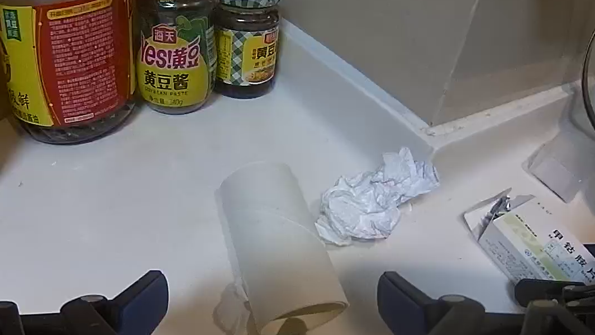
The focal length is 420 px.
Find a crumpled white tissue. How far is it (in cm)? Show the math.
Position in the image: (374, 200)
Endpoints: (352, 177), (398, 222)
Size in pixels = sqrt((398 - 352)^2 + (222 - 177)^2) = 64 px
Real size ≈ 4.2 cm
Depth = focal length * real size / size in pixels = 420 * 4.2 / 64 = 27.6 cm
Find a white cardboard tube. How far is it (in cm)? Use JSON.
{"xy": [282, 250], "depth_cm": 22.0}
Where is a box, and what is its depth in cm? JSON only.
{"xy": [539, 250], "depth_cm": 24.5}
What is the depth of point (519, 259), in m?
0.245
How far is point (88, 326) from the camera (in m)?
0.084
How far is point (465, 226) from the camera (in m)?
0.290
